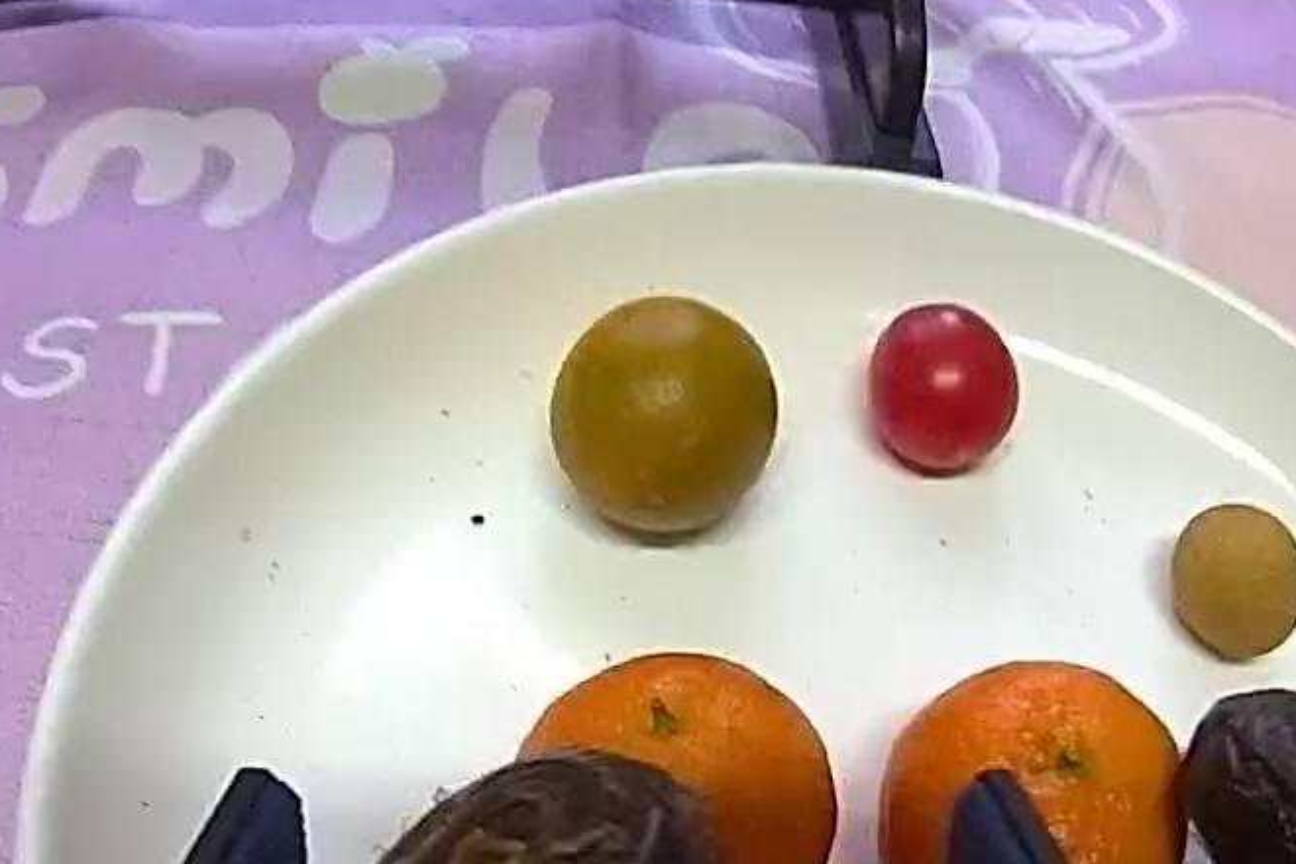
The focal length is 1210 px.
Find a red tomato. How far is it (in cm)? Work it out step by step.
Position in the image: (939, 364)
Edges: (943, 305), (943, 474)
Apparent size = 474 - 305 = 169 px
True size ≈ 3.1 cm
Depth = focal length * true size / apparent size = 1210 * 3.1 / 169 = 22.2 cm
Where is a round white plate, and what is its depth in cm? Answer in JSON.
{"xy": [350, 586], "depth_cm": 19.4}
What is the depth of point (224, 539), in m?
0.180
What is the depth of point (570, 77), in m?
0.287
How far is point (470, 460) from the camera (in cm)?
21.0
